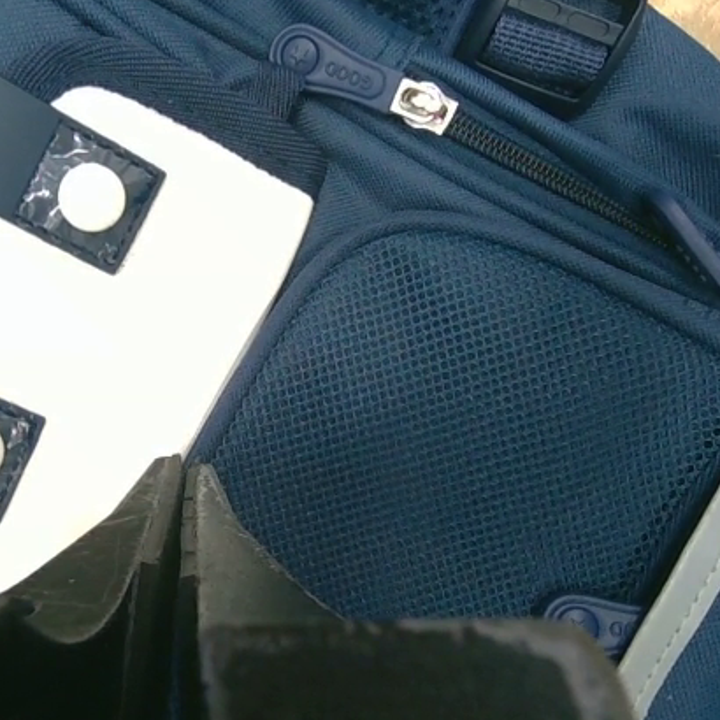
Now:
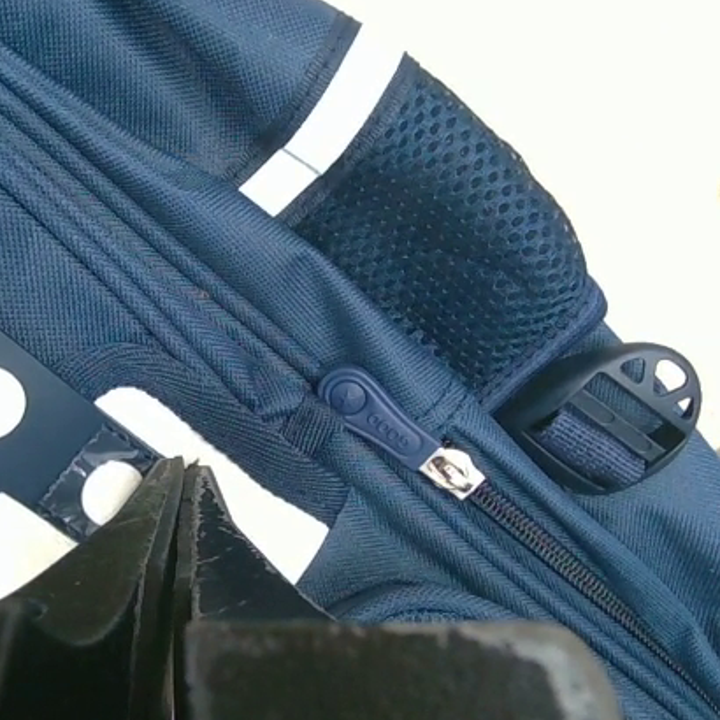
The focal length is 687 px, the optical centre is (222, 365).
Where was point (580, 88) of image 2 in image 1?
out of view
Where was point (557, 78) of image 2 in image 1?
out of view
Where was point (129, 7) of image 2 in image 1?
out of view
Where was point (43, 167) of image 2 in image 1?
out of view
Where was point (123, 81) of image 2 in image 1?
out of view
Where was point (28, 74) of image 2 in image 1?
out of view
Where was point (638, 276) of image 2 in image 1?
out of view
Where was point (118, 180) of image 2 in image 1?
out of view
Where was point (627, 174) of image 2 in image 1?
out of view
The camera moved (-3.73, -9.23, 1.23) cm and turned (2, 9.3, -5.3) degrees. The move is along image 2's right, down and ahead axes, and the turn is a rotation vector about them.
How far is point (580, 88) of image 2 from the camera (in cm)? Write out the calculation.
In image 1: out of view, so can't triangulate
Depth ≈ 20.9 cm
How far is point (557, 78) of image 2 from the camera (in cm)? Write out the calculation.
In image 1: out of view, so can't triangulate
Depth ≈ 20.8 cm
